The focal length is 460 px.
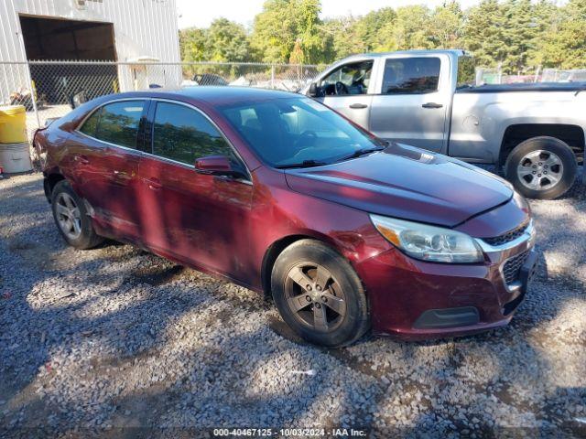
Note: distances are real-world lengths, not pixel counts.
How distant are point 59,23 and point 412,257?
30.5 metres

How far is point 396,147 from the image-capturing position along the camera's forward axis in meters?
3.95

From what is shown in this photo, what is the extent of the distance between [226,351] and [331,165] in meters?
1.46

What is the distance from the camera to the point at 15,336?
325cm

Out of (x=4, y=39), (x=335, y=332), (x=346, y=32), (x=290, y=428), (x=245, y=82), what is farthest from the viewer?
(x=346, y=32)

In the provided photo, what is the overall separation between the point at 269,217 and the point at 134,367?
4.18ft

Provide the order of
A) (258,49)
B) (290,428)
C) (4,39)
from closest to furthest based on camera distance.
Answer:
1. (290,428)
2. (4,39)
3. (258,49)

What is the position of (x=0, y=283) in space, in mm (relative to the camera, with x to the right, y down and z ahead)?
(-2631, 572, 4125)

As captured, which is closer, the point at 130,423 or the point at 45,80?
the point at 130,423

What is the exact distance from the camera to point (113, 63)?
10539 millimetres

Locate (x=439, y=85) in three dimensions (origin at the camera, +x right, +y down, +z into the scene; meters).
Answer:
(2.06, -1.89, 6.46)

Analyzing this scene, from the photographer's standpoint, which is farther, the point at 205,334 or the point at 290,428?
the point at 205,334

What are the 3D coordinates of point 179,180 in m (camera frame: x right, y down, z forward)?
(-0.85, -0.29, 3.43)

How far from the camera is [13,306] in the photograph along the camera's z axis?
3.67m

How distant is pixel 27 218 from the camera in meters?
5.98

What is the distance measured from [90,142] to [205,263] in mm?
1773

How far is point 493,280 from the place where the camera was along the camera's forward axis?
2.57m

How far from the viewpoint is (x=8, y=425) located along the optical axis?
8.02ft

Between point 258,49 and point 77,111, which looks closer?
point 77,111

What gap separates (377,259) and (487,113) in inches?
171

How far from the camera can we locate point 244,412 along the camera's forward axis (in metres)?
2.48

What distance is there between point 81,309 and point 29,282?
89cm

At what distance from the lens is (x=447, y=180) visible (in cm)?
307
